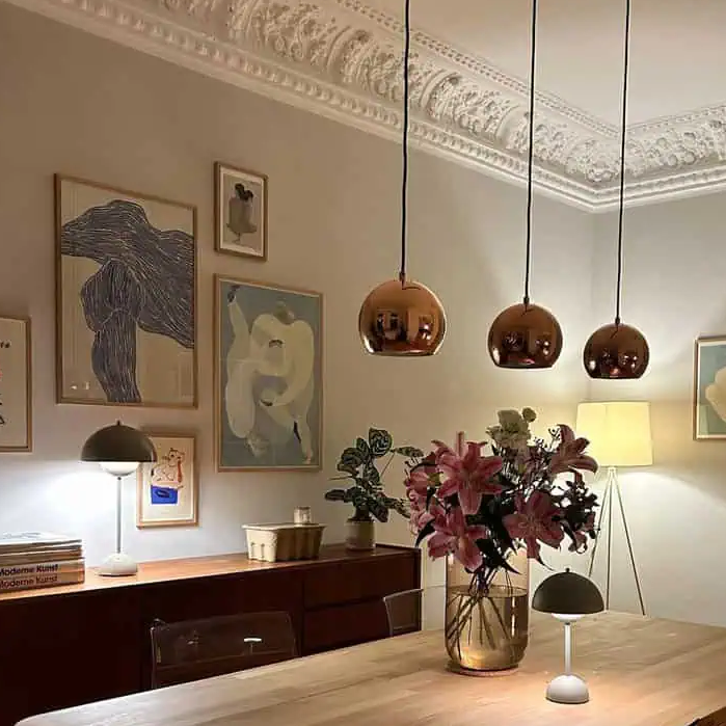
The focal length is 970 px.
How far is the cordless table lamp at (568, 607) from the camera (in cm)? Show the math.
Edges: (563, 570), (583, 704)
True span ≈ 30.2 cm
Apparent span = √((583 − 563)² + (704 − 570)²) = 135 px
Distance from the camera = focal length × true span / apparent span = 970 × 30.2 / 135 = 217.0 cm
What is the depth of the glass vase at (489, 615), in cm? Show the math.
Edges: (514, 556), (514, 668)
True span ≈ 27.6 cm
Apparent span = 668 − 556 = 112 px
Distance from the camera = focal length × true span / apparent span = 970 × 27.6 / 112 = 239.0 cm
